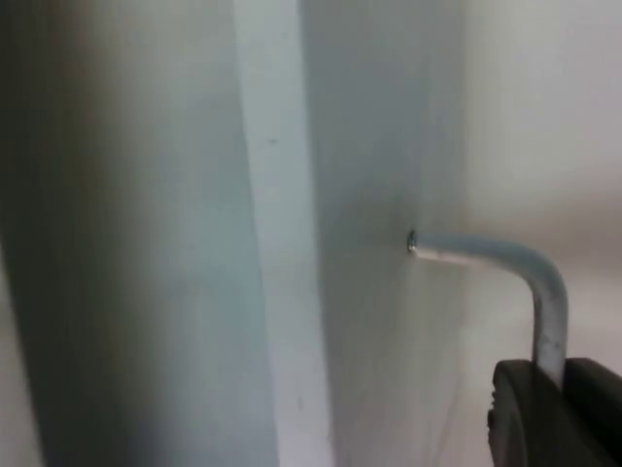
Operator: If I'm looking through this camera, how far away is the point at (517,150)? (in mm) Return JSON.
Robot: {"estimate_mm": 157}
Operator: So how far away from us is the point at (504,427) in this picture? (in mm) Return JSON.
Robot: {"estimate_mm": 112}
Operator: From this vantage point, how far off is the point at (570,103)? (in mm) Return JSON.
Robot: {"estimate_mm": 147}
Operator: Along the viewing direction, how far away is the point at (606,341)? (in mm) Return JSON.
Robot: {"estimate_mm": 157}
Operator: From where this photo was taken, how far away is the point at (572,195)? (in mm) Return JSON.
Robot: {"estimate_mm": 152}
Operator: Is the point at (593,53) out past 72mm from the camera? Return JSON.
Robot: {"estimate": true}
